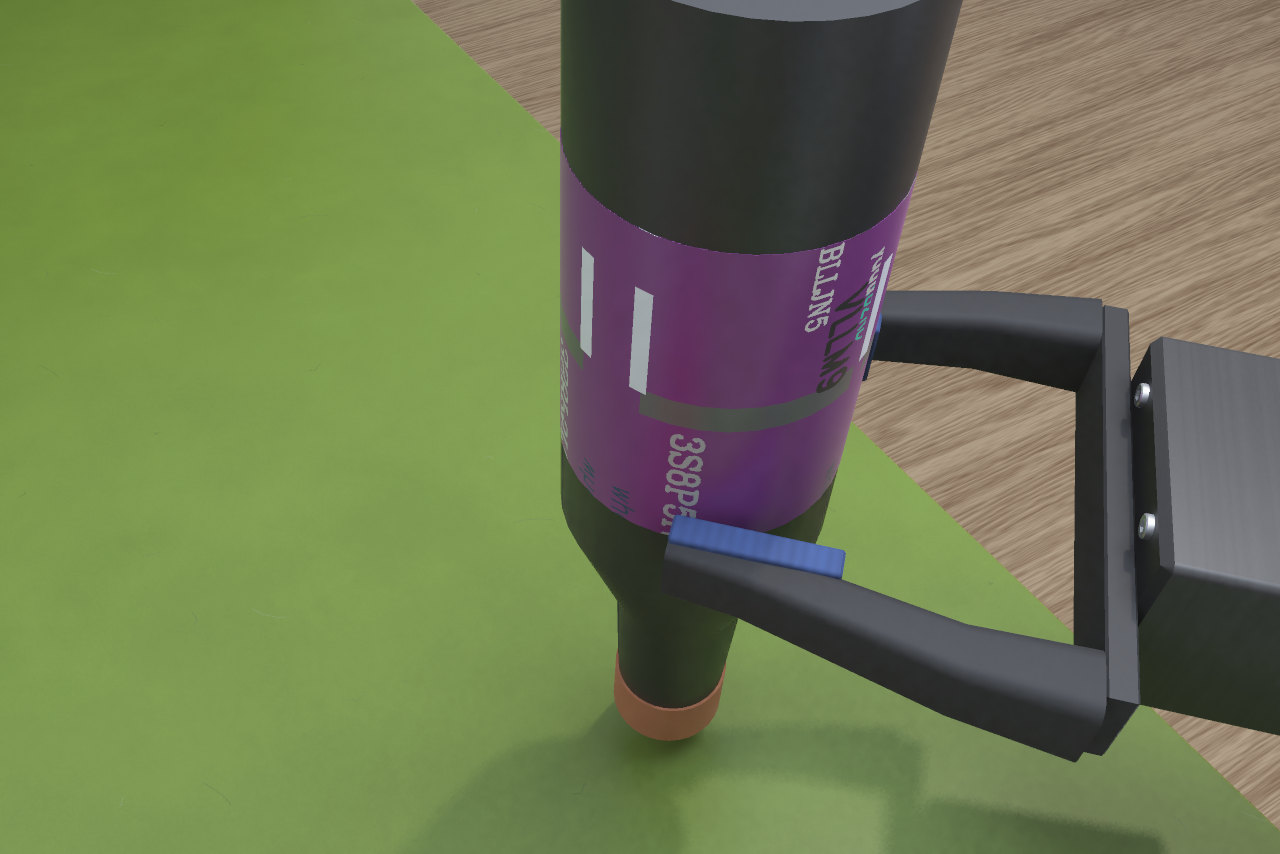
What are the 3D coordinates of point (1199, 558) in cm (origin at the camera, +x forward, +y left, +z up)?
(22.6, -9.9, -2.3)

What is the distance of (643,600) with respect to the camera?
277mm

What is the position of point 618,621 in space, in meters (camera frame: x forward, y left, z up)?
(0.324, 0.005, -0.050)

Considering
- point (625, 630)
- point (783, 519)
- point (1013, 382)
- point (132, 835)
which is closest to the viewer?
point (783, 519)

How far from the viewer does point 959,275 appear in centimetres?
158.8

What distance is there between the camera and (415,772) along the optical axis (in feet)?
1.177

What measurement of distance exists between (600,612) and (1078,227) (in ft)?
4.671

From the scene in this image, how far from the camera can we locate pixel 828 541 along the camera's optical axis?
418 millimetres

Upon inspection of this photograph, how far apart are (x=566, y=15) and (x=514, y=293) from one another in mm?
330

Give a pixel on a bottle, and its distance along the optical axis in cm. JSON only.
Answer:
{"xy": [722, 284], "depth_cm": 19.9}

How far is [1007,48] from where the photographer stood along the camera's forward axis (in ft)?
6.582

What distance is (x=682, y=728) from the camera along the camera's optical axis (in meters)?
0.345

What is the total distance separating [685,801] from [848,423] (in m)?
0.147

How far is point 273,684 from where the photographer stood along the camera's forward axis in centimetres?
38.1

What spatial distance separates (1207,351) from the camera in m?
0.260

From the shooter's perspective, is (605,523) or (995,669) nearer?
(995,669)

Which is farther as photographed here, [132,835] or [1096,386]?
[132,835]

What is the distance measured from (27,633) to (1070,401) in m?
1.228
